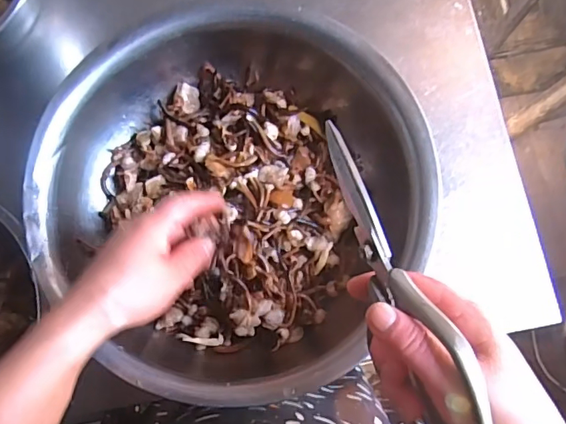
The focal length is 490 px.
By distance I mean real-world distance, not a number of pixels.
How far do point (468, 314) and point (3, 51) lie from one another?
52.8 centimetres

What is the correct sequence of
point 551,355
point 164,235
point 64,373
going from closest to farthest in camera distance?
point 64,373 → point 164,235 → point 551,355

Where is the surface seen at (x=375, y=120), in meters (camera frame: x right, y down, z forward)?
(0.082, -0.081, 0.456)

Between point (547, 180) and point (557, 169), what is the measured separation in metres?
0.033

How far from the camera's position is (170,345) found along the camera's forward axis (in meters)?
0.462

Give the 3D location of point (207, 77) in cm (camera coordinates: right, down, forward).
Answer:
(-7.7, -13.5, 50.3)

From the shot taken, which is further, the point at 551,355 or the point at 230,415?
the point at 551,355

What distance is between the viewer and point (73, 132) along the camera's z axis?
1.439ft

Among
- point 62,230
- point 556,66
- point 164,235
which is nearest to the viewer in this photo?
point 164,235

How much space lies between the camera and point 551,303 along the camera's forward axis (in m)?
0.500

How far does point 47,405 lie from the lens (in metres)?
0.292

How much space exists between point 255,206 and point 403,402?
0.724ft

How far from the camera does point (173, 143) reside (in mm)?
480

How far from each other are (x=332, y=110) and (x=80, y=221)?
270mm

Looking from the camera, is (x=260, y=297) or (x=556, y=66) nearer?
(x=260, y=297)

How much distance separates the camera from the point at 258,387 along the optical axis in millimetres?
388

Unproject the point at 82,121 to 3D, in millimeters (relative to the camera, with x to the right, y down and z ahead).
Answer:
(-184, -83, 444)

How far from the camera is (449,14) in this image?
543 mm

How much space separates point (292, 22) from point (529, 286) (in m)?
0.346

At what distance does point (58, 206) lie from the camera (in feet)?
1.412

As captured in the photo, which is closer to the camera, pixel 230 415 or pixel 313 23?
pixel 230 415

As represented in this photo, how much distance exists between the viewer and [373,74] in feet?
1.431

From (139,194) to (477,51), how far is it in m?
0.372
